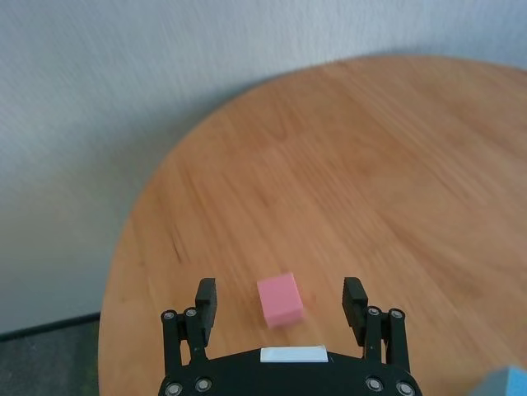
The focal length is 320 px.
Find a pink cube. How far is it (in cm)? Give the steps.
Position in the image: (280, 300)
Edge pixels: (274, 277), (287, 324)
Size in pixels = √((287 − 274)² + (324 − 277)²) = 49 px
Real size ≈ 4.2 cm
Distance from the camera = focal length × real size ÷ size in pixels = 320 × 4.2 ÷ 49 = 27.4 cm
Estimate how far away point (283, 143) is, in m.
0.384
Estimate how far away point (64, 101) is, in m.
0.433
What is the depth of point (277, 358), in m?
0.106
